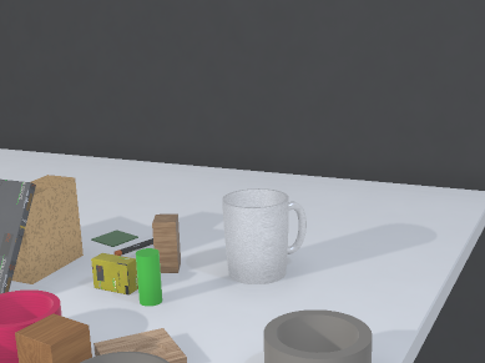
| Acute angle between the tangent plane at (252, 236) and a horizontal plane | 88 degrees |
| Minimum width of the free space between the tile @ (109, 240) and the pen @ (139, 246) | 3.0 cm |
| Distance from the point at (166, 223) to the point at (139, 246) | 11.9 cm |
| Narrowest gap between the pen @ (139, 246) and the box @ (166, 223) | 6.0 cm |
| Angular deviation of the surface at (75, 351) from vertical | 0 degrees |
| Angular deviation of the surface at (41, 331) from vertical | 90 degrees |
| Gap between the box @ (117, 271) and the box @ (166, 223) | 4.9 cm |
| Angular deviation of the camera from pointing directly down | 74 degrees |
